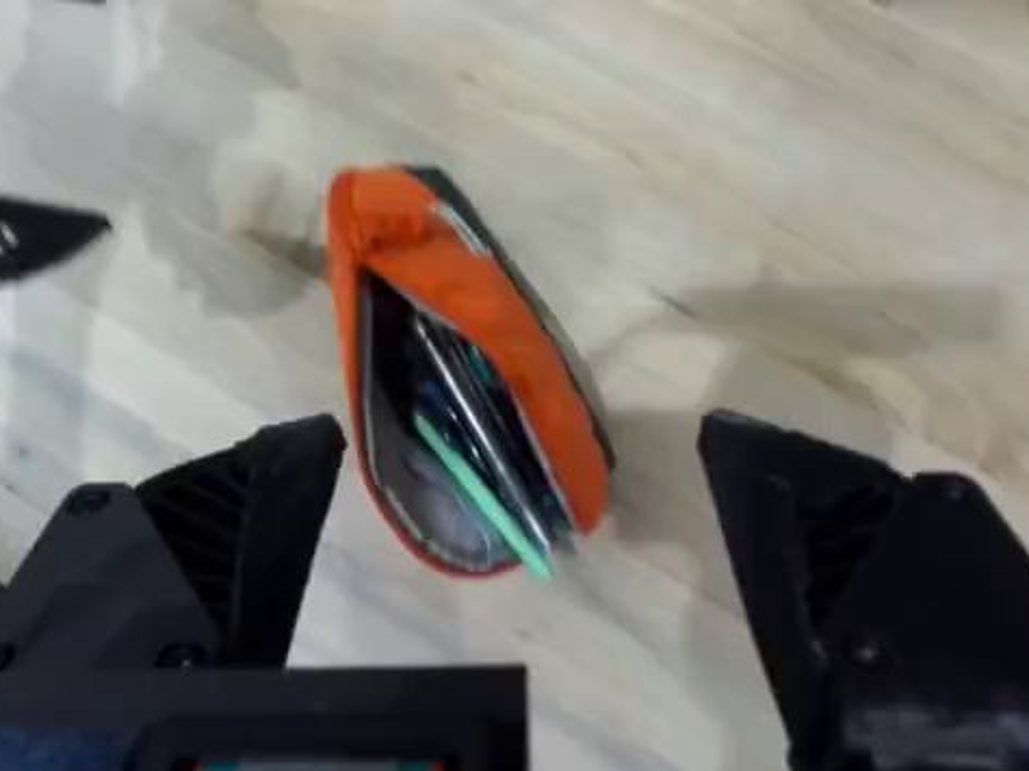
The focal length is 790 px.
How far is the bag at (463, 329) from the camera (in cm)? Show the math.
Physical size ~ 22.4 cm
Endpoints: (438, 173), (503, 570)
Size in the image = sqrt((503 - 438)**2 + (570 - 173)**2) = 402 px
Depth = focal length * physical size / size in the image = 790 * 22.4 / 402 = 44.0 cm
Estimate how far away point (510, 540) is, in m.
0.413
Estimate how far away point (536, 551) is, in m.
0.410
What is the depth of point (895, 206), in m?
0.420
